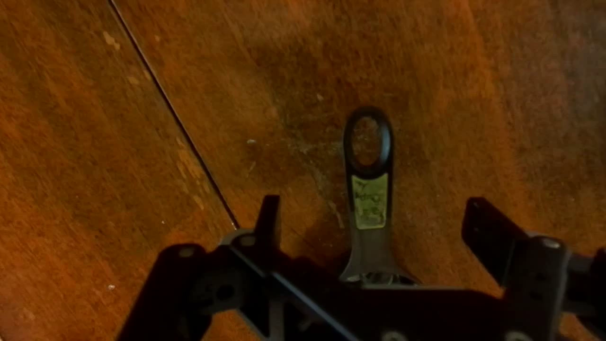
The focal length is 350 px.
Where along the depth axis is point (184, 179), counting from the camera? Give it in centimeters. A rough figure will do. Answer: 19
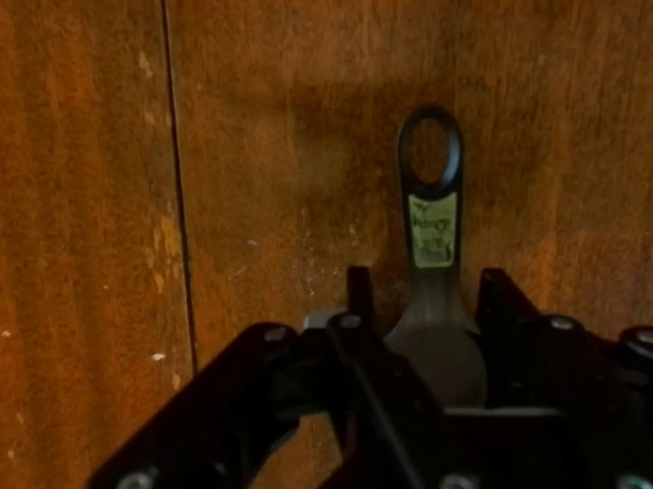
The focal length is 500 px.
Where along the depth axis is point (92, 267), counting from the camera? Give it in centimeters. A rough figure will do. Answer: 23
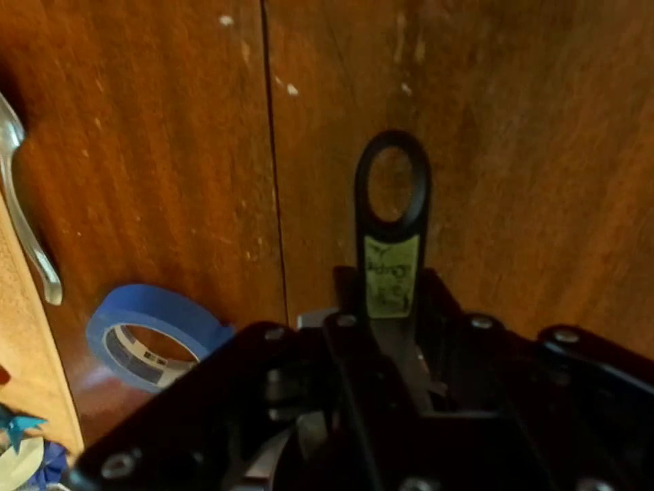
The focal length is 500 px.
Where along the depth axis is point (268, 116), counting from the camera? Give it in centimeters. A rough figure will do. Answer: 24
